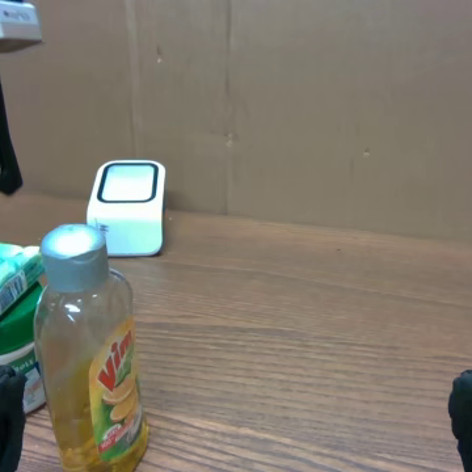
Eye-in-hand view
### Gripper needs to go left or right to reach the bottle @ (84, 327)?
Looks like left.

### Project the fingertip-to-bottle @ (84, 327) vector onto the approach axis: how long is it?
About 10.4 cm, forward only.

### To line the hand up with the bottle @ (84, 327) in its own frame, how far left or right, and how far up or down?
Go 8.3 cm left and 6.1 cm down.

